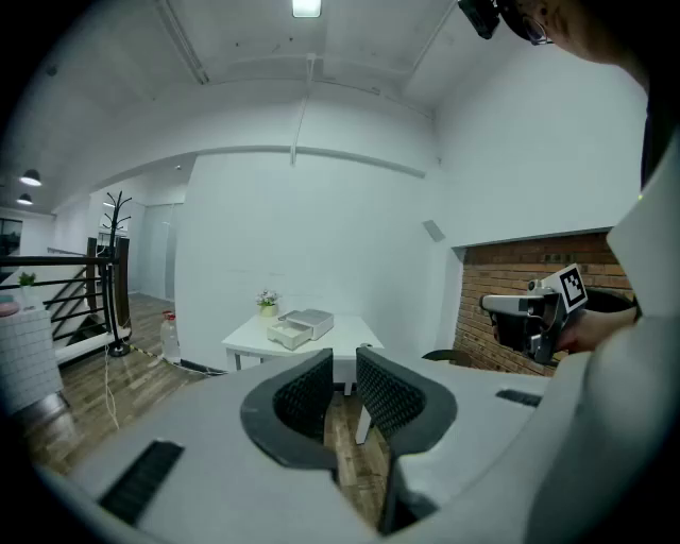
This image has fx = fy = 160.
Quick one: depth of the surface at x=379, y=302?
Options: 8 feet | 5 feet
Answer:
5 feet
Say the depth of the surface at x=412, y=267.
Options: 5 feet | 10 feet | 7 feet
Answer:
5 feet
Camera distance of the surface at x=238, y=165?
Options: 3 feet | 4 feet
Answer:
4 feet
depth from camera for the surface at x=231, y=176
Options: 4 feet | 7 feet
Answer:
4 feet
distance from camera to the surface at x=197, y=231?
Options: 1 foot | 4 feet | 2 feet
Answer:
4 feet
